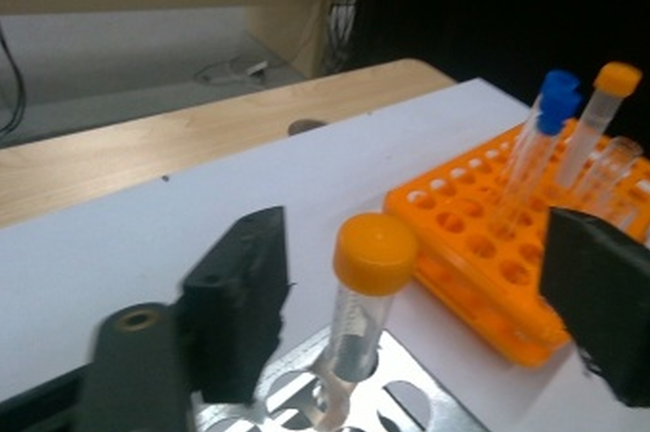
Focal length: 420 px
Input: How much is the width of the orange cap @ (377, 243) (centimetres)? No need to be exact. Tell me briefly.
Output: Looks like 2 cm.
